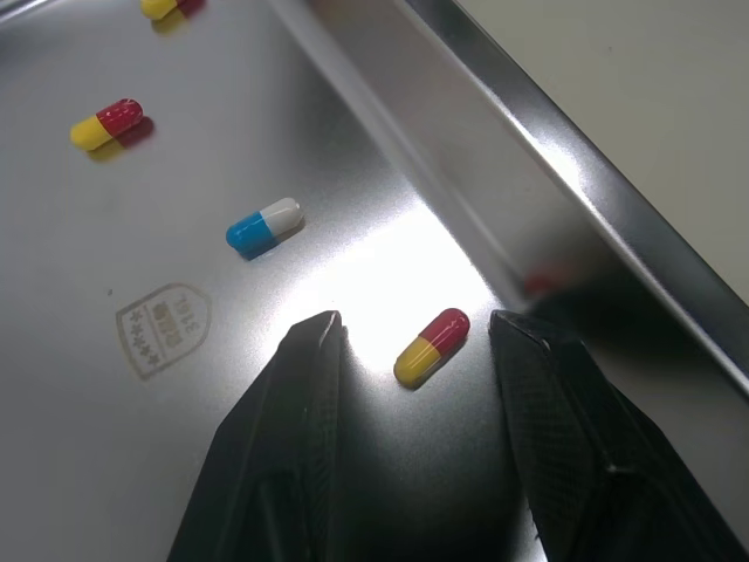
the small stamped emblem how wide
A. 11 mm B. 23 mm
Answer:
B
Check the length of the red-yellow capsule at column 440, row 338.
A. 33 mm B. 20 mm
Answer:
B
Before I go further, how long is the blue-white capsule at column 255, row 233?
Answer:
19 mm.
